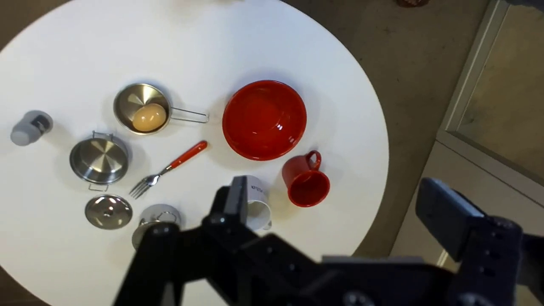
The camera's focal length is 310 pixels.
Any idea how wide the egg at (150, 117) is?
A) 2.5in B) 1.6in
A)
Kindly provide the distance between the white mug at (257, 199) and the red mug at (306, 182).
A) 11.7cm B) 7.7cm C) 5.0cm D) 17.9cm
A)
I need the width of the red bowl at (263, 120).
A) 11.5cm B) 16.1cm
B)
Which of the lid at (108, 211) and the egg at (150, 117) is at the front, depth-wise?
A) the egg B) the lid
A)
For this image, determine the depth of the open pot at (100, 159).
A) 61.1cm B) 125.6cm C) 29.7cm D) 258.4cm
A)
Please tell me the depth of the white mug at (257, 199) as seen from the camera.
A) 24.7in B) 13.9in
A)
